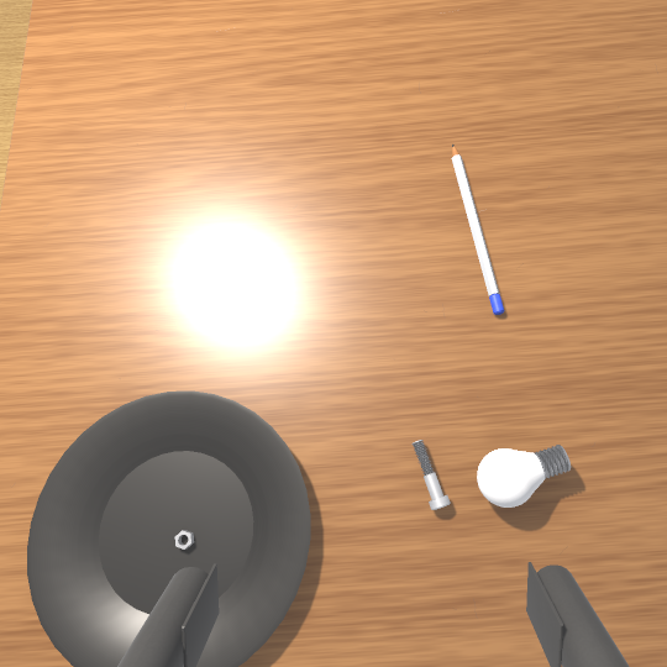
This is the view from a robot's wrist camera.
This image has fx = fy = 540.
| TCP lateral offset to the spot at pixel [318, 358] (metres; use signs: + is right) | -0.037 |
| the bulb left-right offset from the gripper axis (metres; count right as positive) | +0.083 |
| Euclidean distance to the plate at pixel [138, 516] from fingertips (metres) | 0.220 |
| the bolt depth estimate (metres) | 0.333 |
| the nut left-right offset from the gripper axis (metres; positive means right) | -0.118 |
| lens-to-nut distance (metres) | 0.331 |
